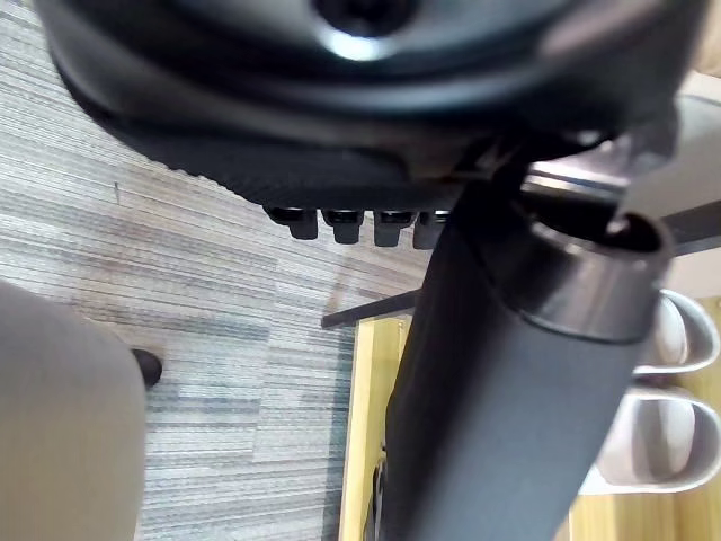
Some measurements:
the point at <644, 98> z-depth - 1.7 in
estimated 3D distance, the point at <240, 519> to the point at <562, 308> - 24.9 in
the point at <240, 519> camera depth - 20.3 in
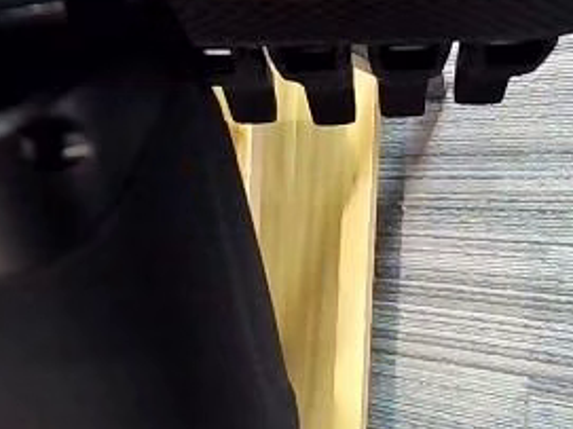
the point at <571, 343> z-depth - 21.9 in
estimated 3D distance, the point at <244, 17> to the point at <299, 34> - 0.3 in
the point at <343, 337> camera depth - 23.0 in
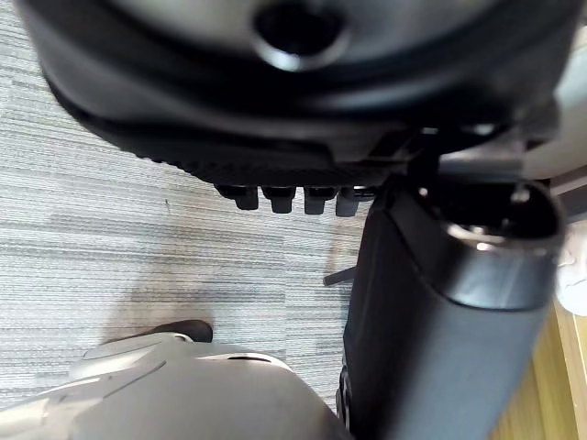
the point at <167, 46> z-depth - 1.6 in
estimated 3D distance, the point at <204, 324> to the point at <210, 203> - 9.4 in
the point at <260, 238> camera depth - 23.3 in
